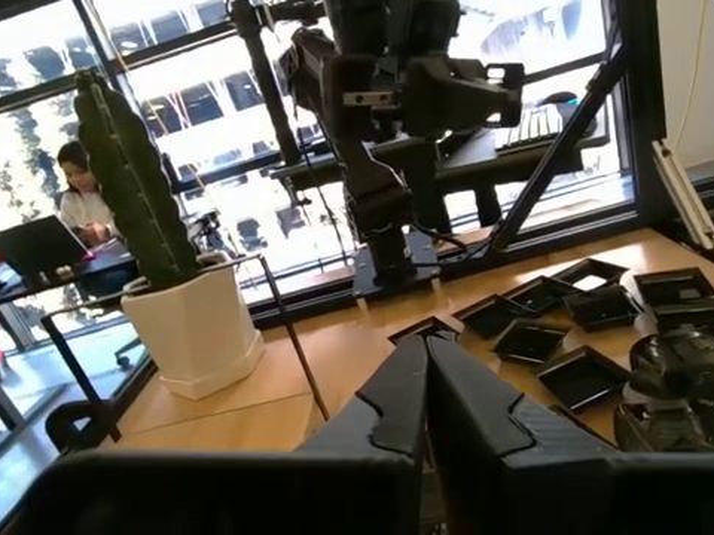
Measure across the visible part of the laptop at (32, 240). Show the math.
True span ~ 22.1 cm
Edge pixels: (27, 222), (43, 273)
Span in pixels = sqrt((43 - 27)**2 + (273 - 222)**2) = 53 px
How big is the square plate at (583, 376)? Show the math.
True span ~ 5.7 cm
Edge pixels: (551, 391), (613, 363)
Span in pixels = sqrt((613 - 551)**2 + (391 - 363)**2) = 68 px
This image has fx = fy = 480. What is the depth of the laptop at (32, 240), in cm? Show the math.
Depth = focal length * true span / span in pixels = 480 * 22.1 / 53 = 200.2 cm
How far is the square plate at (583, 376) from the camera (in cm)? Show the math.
Depth = focal length * true span / span in pixels = 480 * 5.7 / 68 = 40.2 cm
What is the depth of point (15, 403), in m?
2.824
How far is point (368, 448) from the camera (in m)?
0.058
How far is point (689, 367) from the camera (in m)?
0.352
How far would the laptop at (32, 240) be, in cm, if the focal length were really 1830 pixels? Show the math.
Depth = focal length * true span / span in pixels = 1830 * 22.1 / 53 = 763.1 cm
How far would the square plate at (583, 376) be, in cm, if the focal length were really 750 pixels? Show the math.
Depth = focal length * true span / span in pixels = 750 * 5.7 / 68 = 62.9 cm
